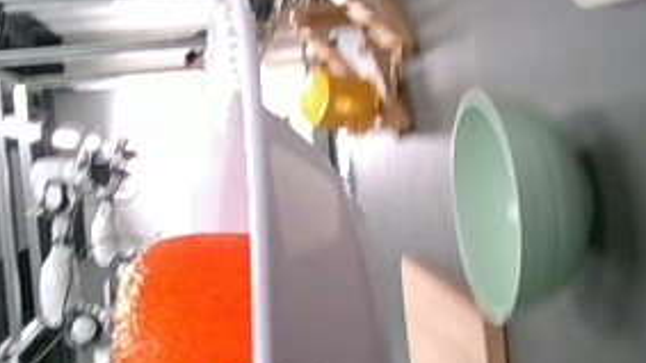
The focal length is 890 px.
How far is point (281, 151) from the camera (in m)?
0.190
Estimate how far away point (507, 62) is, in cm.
62.8
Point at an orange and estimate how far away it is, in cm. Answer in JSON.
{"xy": [181, 309], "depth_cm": 20.5}
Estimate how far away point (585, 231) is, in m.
0.484
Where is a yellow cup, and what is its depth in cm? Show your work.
Location: (338, 99)
Edge pixels: (302, 93), (377, 112)
Apparent size = sqrt((377 - 302)^2 + (112 - 93)^2) = 77 px
Real size: about 8.6 cm
Depth = focal length * real size / apparent size = 890 * 8.6 / 77 = 99.4 cm
